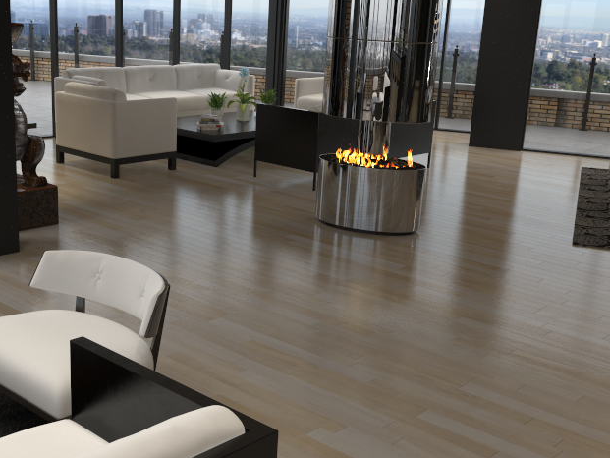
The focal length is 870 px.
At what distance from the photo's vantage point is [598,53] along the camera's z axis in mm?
10959

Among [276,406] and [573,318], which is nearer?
[276,406]

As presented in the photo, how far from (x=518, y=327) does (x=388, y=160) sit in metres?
2.23

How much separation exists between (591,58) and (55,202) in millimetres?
7238

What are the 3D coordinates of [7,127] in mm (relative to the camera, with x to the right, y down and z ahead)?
(-1971, -674, 5656)

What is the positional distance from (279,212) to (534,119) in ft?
17.0

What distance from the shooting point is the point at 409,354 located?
458 centimetres

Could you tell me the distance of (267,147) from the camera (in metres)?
8.70

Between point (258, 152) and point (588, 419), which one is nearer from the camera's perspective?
point (588, 419)

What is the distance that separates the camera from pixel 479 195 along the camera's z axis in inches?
340

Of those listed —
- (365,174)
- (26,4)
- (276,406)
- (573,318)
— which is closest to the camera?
(276,406)

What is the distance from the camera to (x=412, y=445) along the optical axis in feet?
11.9

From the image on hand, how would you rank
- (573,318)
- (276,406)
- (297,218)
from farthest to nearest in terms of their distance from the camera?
1. (297,218)
2. (573,318)
3. (276,406)

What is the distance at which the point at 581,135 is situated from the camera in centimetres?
1124

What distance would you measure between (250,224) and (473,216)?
2.04 m

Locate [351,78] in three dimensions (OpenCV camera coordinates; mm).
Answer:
(348, -1149, 6702)

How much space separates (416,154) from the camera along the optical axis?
9655mm

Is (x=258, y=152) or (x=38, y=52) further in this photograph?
(x=38, y=52)

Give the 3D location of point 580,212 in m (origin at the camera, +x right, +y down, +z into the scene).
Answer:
(2.47, -0.14, 8.02)

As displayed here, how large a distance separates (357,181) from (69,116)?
3.48m

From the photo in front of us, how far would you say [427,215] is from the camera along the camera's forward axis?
7.66m

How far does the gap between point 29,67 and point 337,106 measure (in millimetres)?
2338

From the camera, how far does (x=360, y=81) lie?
262 inches
